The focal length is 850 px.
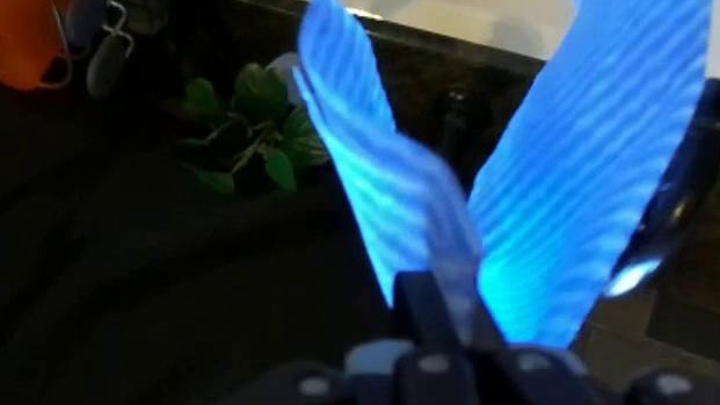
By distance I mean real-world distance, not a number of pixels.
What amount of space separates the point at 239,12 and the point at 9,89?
0.724 ft

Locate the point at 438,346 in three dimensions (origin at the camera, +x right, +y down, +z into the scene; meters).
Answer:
(0.012, 0.023, 0.137)

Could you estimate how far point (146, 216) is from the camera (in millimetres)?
671

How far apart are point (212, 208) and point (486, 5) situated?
0.890 feet

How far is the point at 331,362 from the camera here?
61.5cm

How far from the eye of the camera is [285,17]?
717mm

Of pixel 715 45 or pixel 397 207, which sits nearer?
pixel 397 207

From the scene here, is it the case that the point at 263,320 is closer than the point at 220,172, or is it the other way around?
the point at 263,320

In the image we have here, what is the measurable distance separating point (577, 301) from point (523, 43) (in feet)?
1.727

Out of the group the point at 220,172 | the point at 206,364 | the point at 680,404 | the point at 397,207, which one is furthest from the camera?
the point at 220,172

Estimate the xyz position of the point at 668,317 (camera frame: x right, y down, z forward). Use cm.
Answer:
(23.9, 9.0, 68.7)

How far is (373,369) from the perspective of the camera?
0.138 meters

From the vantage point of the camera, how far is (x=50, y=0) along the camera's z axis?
628mm

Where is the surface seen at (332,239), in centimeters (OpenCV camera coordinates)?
(-2.3, 3.0, 67.1)

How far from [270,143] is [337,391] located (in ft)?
1.859

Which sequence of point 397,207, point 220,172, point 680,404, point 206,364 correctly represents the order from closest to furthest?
point 680,404 → point 397,207 → point 206,364 → point 220,172

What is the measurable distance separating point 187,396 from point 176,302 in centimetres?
7.8

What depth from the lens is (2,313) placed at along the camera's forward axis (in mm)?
640

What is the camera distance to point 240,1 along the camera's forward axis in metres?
0.721

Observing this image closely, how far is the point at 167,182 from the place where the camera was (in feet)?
2.270

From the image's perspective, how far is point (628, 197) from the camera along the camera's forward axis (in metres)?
0.174

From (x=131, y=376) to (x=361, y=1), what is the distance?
13.78 inches

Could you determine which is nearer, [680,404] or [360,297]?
[680,404]
